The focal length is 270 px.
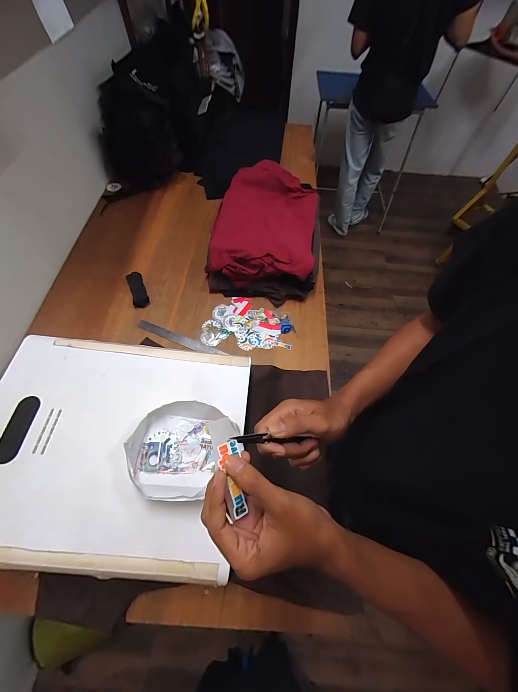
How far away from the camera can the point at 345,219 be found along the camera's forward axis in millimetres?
2125

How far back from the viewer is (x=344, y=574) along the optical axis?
247 millimetres

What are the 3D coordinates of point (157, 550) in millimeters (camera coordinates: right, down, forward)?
(-163, 328, 438)

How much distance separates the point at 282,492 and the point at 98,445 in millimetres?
415

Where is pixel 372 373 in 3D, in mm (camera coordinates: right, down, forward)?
(161, 40, 387)

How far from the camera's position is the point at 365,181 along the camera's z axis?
2013 millimetres

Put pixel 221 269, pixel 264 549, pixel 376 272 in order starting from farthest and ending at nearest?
pixel 376 272 > pixel 221 269 > pixel 264 549

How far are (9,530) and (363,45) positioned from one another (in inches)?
90.59

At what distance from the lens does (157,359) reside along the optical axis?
1.948 feet

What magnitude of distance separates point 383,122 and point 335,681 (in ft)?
8.76

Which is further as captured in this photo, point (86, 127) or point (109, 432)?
point (86, 127)

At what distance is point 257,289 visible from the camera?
88.0cm

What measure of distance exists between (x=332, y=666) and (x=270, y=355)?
1.22 meters

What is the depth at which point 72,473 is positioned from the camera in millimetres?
485

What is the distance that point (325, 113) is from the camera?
1.80 m

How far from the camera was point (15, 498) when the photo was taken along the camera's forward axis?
0.46m

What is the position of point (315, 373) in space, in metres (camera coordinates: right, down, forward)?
(0.161, 0.079, 0.779)

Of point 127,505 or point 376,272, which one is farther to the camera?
point 376,272

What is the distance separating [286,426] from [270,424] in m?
0.02

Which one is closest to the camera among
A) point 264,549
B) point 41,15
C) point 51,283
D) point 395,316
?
point 264,549

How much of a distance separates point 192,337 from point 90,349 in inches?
11.22

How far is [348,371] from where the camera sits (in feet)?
5.40

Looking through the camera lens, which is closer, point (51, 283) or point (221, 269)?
point (221, 269)
